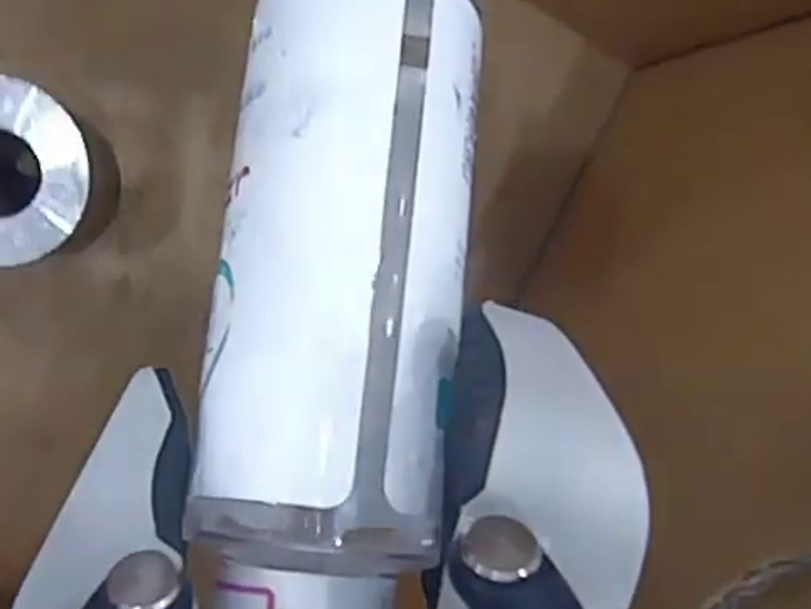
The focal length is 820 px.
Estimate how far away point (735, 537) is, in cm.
13.2
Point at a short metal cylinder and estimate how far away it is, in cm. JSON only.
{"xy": [7, 179], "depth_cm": 20.0}
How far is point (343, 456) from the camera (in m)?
0.105
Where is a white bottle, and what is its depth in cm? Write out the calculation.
Position in the image: (344, 228)
Edges: (201, 398), (442, 426)
Size in pixels = √((442 - 201)² + (426 - 398)²) = 243 px
Real size ≈ 3.3 cm
Distance = focal length × real size / size in pixels = 820 × 3.3 / 243 = 11.1 cm
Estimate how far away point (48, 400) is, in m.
0.236
